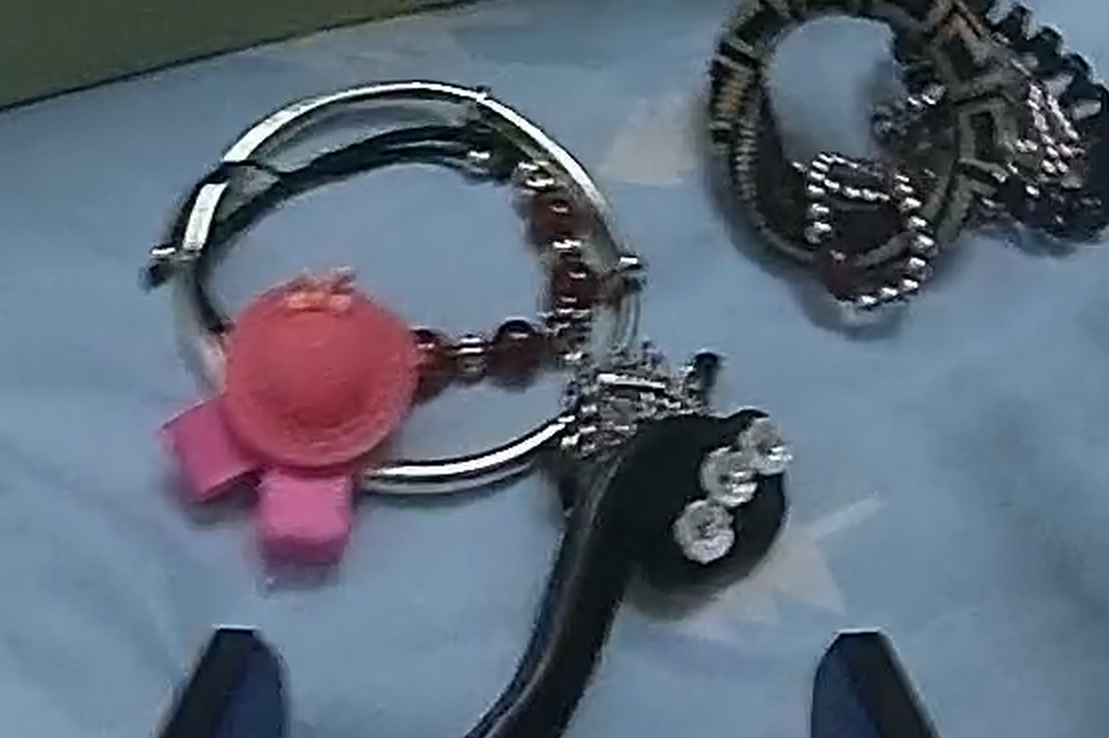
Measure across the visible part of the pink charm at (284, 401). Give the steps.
Physical size ≈ 2.2 cm
Edge pixels: (224, 360), (366, 457)
Apparent size = √((366 − 224)² + (457 − 360)²) = 172 px
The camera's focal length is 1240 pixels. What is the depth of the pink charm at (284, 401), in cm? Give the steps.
Depth = focal length × physical size / apparent size = 1240 × 2.2 / 172 = 15.9 cm
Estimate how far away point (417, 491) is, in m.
0.16
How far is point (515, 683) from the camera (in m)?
0.14
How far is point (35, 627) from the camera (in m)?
0.14
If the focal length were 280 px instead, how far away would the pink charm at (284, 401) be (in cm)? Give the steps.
Depth = focal length × physical size / apparent size = 280 × 2.2 / 172 = 3.6 cm
